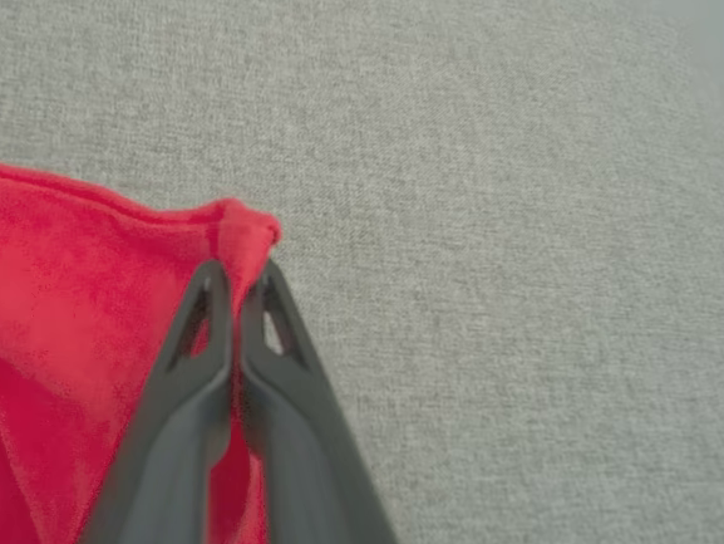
Tell me which of the spot at pixel [37, 390] and the spot at pixel [683, 322] sits nearer to the lens. The spot at pixel [37, 390]
How far does the camera sit from the spot at pixel [589, 111], in centimeters? Roughly is fine. 25 centimetres
Give me the range from the camera to the spot at pixel [556, 412]. (Unit: centimeters) Roughly is fine. 18 centimetres
Let me know the depth of the spot at pixel [33, 37]. (Unit: centimeters) Roughly is fine. 15 centimetres
distance from the spot at pixel [476, 268] to the spot at pixel [556, 412], in centimeters? Roughly is fine. 4 centimetres
